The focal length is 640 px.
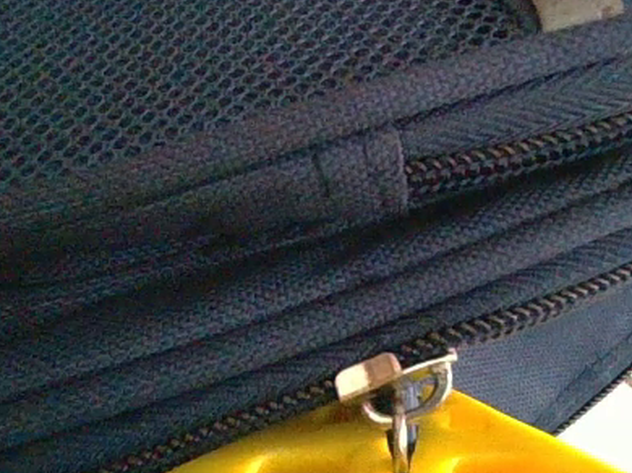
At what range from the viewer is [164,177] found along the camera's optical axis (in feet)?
0.241

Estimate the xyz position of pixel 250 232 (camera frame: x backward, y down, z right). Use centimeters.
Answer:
(-7.9, -0.1, -0.8)

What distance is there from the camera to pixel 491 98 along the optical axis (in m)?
0.070

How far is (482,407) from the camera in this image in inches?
3.25

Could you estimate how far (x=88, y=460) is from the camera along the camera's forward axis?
86 millimetres

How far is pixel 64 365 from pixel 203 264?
20mm

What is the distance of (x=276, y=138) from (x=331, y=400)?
37mm

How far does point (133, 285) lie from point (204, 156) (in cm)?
2.0

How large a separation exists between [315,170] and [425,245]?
0.055ft

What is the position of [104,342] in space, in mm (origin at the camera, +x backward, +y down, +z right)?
(-81, 13, -25)

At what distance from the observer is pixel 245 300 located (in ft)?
0.259

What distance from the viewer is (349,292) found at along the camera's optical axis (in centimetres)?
8.0

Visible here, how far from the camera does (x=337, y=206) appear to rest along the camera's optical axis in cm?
7.6

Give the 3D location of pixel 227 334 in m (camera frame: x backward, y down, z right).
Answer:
(-0.081, 0.012, -0.011)

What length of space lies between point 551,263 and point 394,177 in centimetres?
3.1

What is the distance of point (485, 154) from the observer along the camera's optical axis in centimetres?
7.4

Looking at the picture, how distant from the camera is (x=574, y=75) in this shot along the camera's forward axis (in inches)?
2.75

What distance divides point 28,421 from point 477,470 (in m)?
0.054
